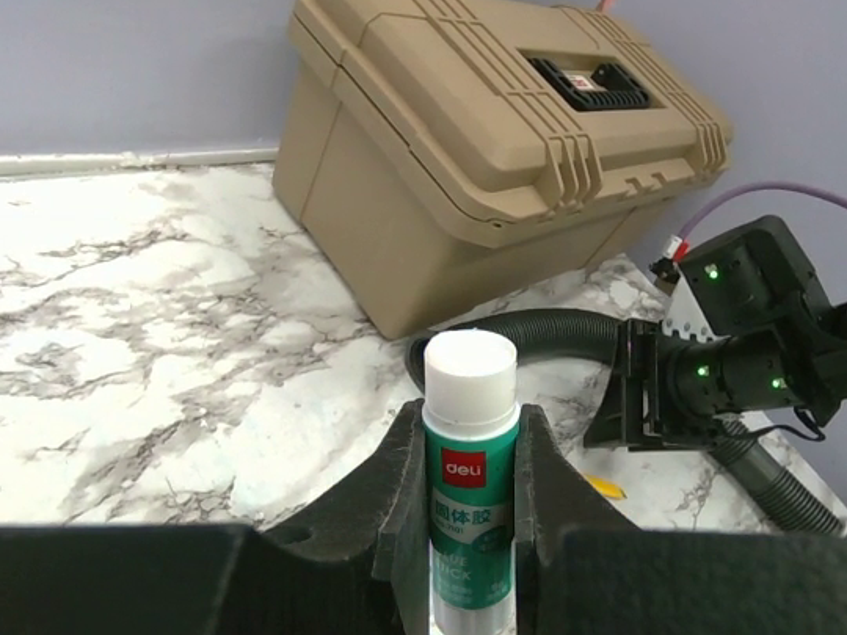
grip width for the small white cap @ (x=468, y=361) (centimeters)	1.7
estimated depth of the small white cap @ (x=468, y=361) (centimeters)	11.4
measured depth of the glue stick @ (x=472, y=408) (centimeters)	11.4
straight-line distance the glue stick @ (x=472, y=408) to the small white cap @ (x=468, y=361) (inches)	0.3
